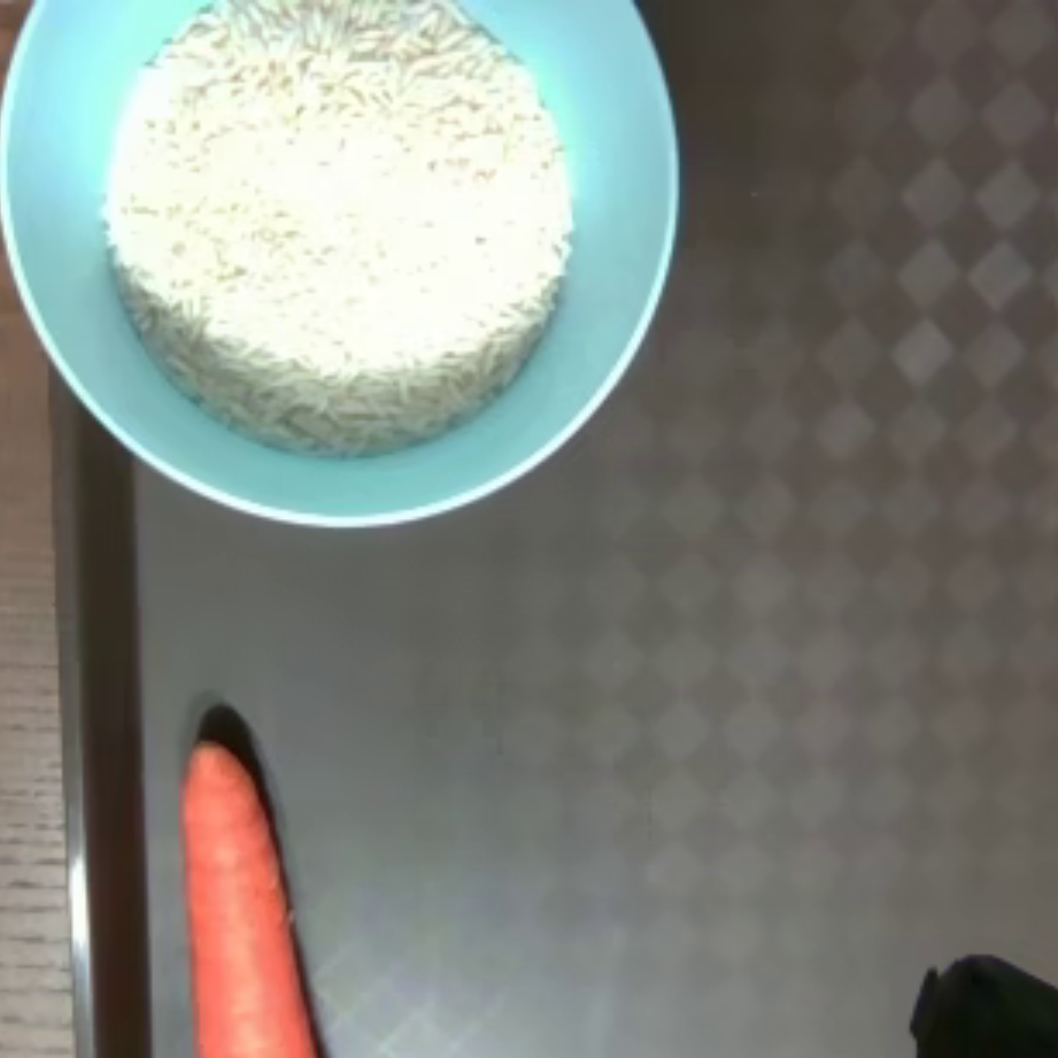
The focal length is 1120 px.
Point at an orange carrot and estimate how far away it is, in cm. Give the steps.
Location: (260, 1004)
Endpoints: (193, 988), (306, 969)
Size in pixels = √((306 - 193)² + (988 - 969)²) = 115 px
Real size ≈ 2.6 cm
Depth = focal length · real size / size in pixels = 1120 · 2.6 / 115 = 25.3 cm
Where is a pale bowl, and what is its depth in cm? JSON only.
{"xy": [332, 242], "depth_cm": 23.1}
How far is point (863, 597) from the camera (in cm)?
26.5
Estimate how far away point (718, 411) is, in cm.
25.6
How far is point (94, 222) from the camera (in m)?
0.221
